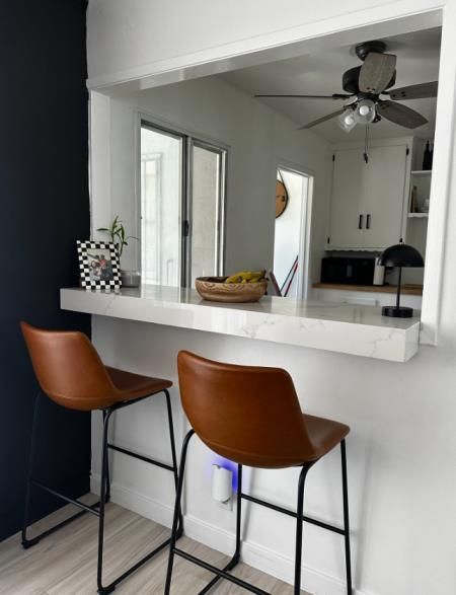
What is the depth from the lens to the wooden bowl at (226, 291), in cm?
177.1
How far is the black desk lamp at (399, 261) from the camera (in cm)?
147.2
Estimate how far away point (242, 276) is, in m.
1.872
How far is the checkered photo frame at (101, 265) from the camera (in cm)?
217.0
